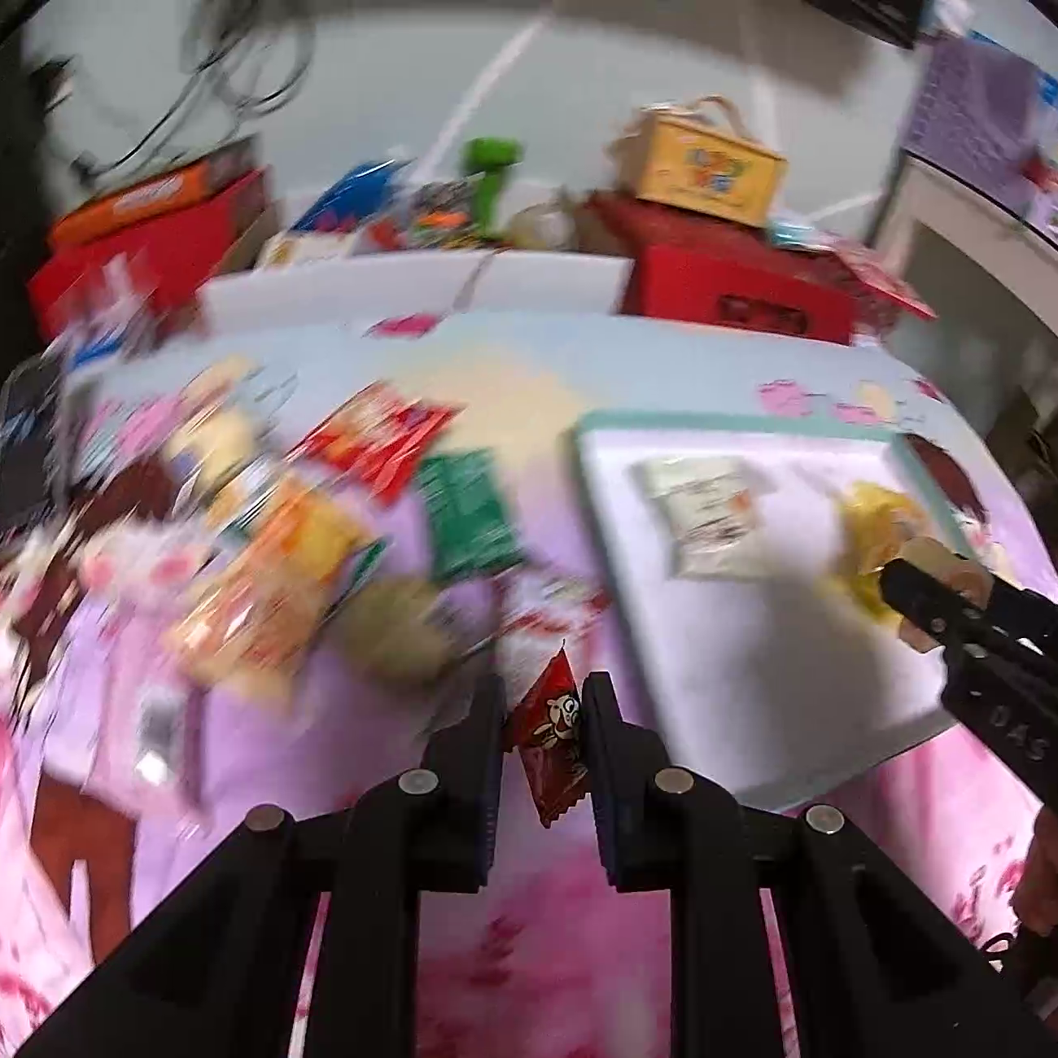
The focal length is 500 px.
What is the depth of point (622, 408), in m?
0.337
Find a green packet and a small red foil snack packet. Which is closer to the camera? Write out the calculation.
Green packet: pixel (474, 541), depth: about 23.3 cm
Small red foil snack packet: pixel (541, 729), depth: about 11.0 cm
Depths: 11.0 < 23.3
Closer: small red foil snack packet
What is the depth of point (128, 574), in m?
0.211
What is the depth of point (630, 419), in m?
0.293
